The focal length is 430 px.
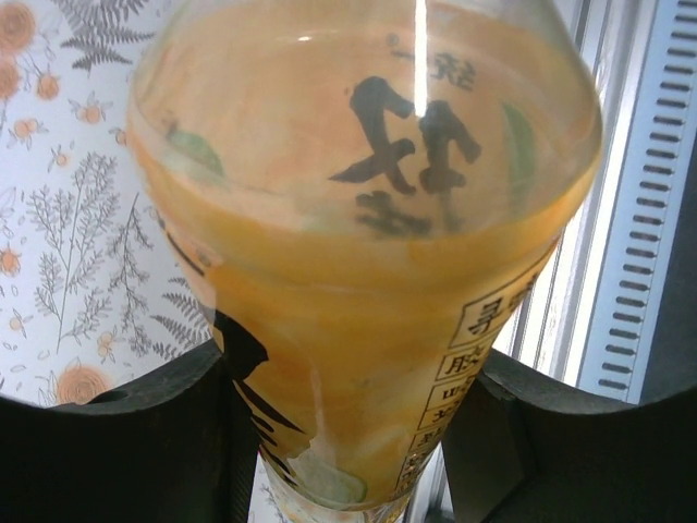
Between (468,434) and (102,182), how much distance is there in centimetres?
32.6

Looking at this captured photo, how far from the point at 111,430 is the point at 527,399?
0.064 meters

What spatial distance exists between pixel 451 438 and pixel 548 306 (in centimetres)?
20.8

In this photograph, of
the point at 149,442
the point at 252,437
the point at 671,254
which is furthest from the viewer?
the point at 671,254

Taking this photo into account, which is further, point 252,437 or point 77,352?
point 77,352

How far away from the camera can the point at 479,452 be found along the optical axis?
0.293 feet

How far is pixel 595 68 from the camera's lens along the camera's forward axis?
28.3 centimetres

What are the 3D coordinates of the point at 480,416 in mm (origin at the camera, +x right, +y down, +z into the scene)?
(28, 31, 86)

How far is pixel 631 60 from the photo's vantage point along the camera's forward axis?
0.281 m

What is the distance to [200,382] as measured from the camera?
0.266 feet

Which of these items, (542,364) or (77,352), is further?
(77,352)

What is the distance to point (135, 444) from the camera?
59mm

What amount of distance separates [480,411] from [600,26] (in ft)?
1.012

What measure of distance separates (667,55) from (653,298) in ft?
0.525

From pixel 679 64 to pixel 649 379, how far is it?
208 mm

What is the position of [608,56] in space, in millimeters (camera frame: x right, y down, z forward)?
(177, -138, 283)

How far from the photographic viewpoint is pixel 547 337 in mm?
286

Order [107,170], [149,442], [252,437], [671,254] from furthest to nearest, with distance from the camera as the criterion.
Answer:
[107,170], [671,254], [252,437], [149,442]

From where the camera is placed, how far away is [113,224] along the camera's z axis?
321 millimetres

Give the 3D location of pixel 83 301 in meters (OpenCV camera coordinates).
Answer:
(-0.200, 0.030, 0.323)

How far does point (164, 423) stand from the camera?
0.067m

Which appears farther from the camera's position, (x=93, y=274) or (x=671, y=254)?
(x=93, y=274)

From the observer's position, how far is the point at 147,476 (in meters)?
0.063
